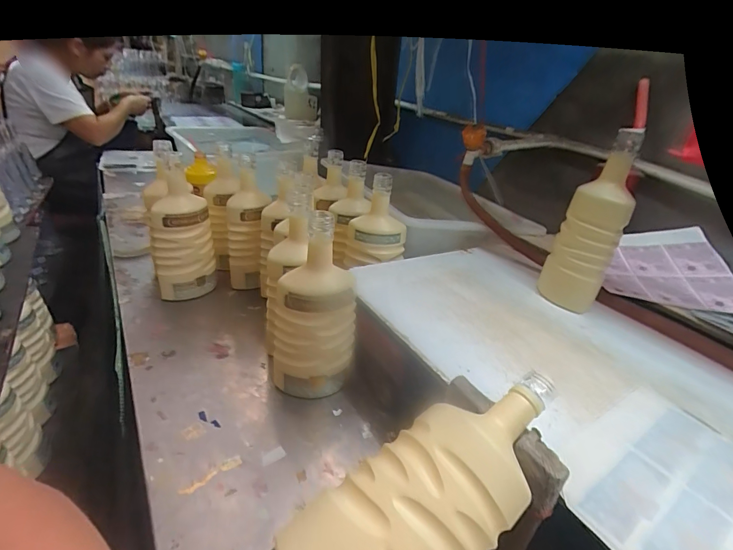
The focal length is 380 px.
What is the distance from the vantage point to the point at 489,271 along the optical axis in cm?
66.0

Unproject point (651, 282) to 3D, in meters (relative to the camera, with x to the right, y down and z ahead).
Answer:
(0.479, 0.012, 0.634)

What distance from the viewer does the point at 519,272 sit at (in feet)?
2.21

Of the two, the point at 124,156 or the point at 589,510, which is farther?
the point at 124,156

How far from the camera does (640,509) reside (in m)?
0.30

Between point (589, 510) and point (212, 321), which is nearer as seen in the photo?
point (589, 510)

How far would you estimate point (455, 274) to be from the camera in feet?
2.13

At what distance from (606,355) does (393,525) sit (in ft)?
1.20

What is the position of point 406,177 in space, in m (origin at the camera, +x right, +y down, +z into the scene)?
(0.101, -0.247, 0.958)

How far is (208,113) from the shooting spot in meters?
1.19

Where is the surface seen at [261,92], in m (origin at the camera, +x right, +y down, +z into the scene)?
(-0.292, -0.507, 1.048)

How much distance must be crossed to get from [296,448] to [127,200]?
805mm

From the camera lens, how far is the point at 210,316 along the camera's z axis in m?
0.66

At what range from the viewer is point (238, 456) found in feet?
1.43

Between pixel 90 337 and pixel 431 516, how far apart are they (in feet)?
5.28

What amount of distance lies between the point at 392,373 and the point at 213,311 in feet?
1.14

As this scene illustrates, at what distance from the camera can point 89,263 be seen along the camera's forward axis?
1414 mm

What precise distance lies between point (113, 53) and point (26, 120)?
34.3cm

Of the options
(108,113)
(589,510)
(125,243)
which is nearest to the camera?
(589,510)

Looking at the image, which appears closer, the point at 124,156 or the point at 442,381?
the point at 442,381

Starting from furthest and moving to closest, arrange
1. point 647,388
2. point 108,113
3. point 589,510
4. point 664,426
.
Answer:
1. point 108,113
2. point 647,388
3. point 664,426
4. point 589,510

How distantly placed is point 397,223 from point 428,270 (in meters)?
0.10

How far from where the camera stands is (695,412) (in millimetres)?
401
